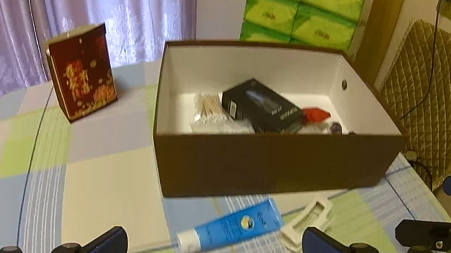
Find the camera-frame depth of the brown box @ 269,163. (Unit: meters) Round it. About 0.33 meters.
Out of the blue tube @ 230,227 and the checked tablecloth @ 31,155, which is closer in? The blue tube.
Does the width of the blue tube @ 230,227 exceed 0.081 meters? Nope.
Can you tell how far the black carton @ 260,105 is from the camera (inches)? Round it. About 18 inches.
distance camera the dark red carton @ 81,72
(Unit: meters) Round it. About 0.40 meters.
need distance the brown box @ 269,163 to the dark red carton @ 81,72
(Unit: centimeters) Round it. About 33 centimeters.
